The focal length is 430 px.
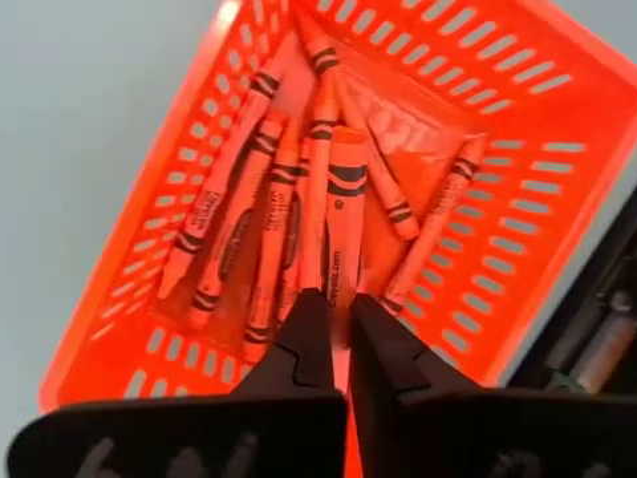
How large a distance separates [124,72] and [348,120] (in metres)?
0.079

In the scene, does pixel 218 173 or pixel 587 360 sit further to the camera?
pixel 587 360

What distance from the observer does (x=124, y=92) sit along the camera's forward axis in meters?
0.145

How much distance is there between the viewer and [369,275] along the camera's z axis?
0.562 feet

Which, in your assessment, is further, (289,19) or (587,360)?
(587,360)

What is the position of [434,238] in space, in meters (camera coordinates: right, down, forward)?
(0.044, 0.000, 0.168)

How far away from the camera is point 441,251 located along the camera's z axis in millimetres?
168

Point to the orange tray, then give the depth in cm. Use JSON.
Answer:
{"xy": [559, 148], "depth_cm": 14.1}

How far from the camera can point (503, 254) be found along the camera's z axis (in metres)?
0.143

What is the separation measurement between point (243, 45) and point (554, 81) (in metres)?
0.092

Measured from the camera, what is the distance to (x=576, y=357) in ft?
0.601

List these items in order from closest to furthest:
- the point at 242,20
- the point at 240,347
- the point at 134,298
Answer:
1. the point at 242,20
2. the point at 134,298
3. the point at 240,347

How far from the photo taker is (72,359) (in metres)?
0.102

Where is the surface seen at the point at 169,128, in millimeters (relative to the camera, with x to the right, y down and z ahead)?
(-35, -26, 100)

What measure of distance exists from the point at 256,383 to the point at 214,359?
105mm

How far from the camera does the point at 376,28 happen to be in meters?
0.145

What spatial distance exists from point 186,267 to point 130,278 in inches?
1.26

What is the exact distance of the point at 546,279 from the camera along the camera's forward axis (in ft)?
0.418
